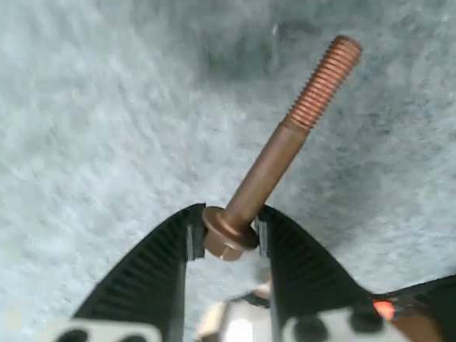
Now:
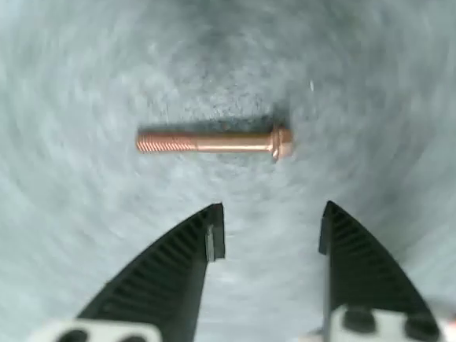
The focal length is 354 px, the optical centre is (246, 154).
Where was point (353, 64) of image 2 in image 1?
[329, 16]
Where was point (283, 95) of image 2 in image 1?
[238, 40]
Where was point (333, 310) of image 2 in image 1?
on the gripper
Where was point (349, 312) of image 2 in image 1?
on the gripper
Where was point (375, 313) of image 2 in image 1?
on the gripper
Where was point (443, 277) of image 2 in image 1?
[377, 261]
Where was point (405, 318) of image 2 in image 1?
on the gripper
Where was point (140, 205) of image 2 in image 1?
[46, 148]
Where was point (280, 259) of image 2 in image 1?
hidden
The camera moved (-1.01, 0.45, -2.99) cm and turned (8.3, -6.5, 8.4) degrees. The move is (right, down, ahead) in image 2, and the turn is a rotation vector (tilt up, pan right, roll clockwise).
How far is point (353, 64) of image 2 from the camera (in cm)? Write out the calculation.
In image 1: (329, 16)
Lens distortion: small
Corrected for the turn = (329, 16) rotated by (-8.3, 6.5, -8.4) degrees = (350, 56)
Parallax in y = 56 - 64 = -8 px, too small to triangulate
Estimated depth: about 16.5 cm
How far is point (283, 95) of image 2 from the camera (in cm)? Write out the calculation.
In image 1: (238, 40)
Lens distortion: small
Corrected for the turn = (238, 40) rotated by (-8.3, 6.5, -8.4) degrees = (265, 94)
Parallax in x = 265 - 283 = -18 px
Pixels from centre = 265 - 246 = 19 px
Depth = (focal length * move right - pixels from centre * move ahead) / parallax = (354 * (-1.01) - 19 * (-2.99)) / (-18) = (-357.54 - (-56.81)) / (-18) = -300.73 / (-18) = 16.7 cm
